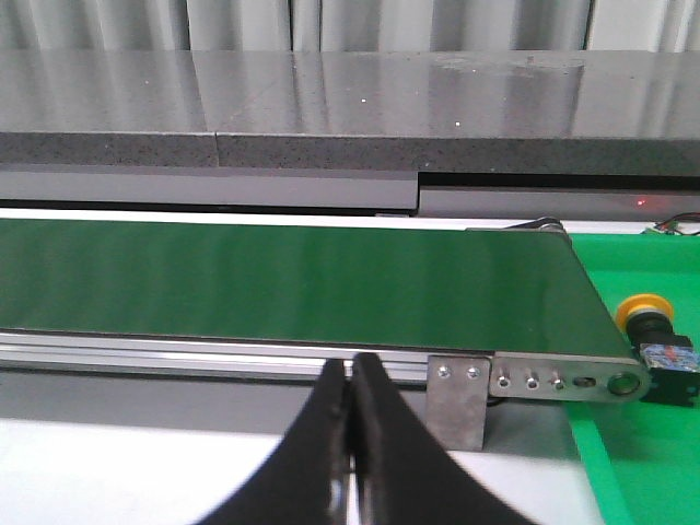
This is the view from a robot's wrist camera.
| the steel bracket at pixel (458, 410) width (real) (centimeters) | 3 |
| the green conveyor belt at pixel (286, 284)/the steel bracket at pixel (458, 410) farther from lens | green conveyor belt |
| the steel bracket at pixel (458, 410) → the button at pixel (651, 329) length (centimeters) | 16 |
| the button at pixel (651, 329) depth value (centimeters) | 37 |
